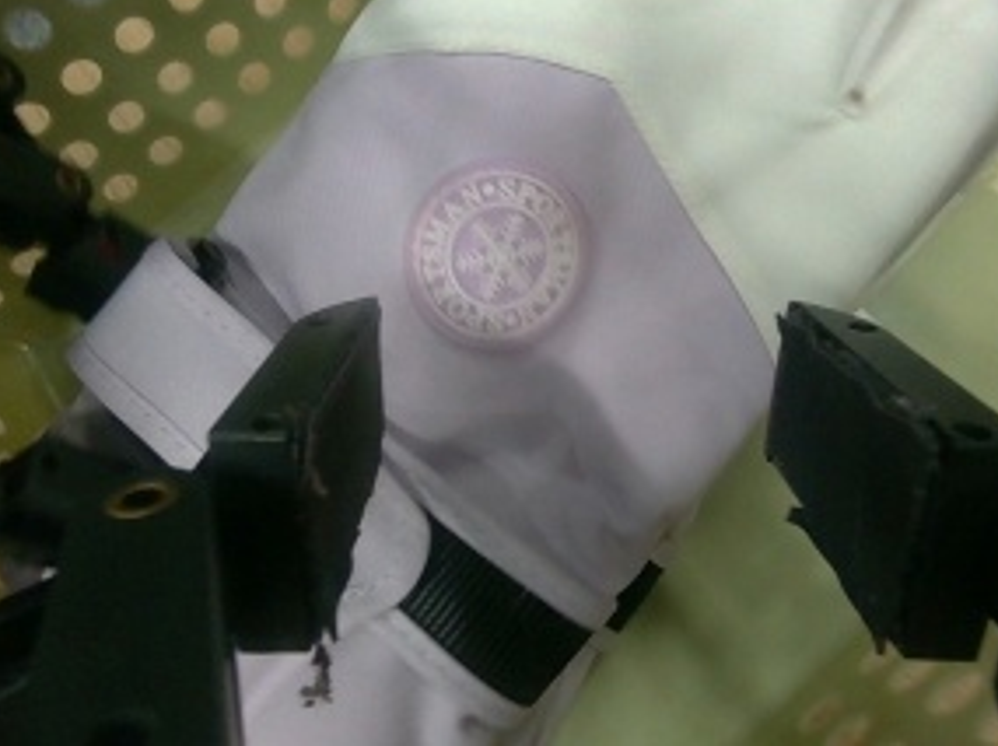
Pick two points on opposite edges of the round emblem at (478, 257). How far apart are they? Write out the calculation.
Physical size ≈ 2.4 cm
Endpoints: (411, 257), (583, 257)
Size in pixels = 583 - 411 = 172 px
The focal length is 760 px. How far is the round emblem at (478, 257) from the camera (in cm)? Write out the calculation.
Depth = focal length · physical size / size in pixels = 760 · 2.4 / 172 = 10.6 cm
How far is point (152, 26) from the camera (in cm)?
17.2
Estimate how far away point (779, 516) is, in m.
0.165
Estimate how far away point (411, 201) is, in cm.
10.4
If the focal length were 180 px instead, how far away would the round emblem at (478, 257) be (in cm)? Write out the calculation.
Depth = focal length · physical size / size in pixels = 180 · 2.4 / 172 = 2.5 cm
